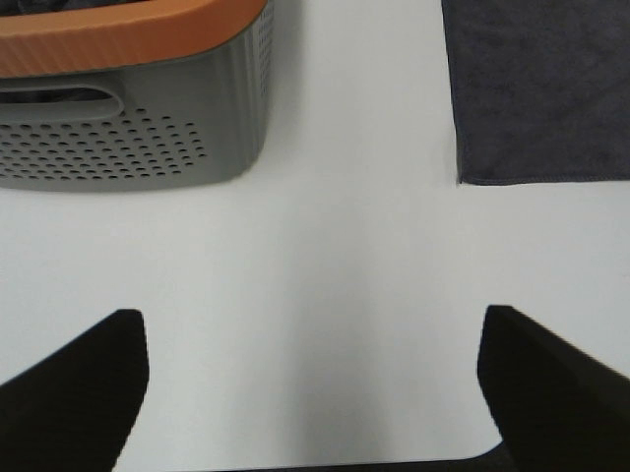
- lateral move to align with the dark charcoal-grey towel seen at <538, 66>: 19.7 centimetres right
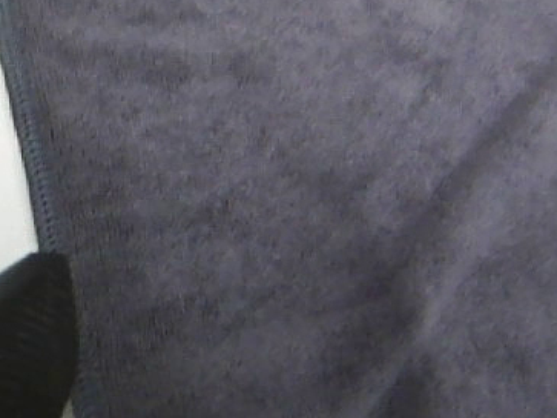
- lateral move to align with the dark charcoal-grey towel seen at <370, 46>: 1.3 centimetres right
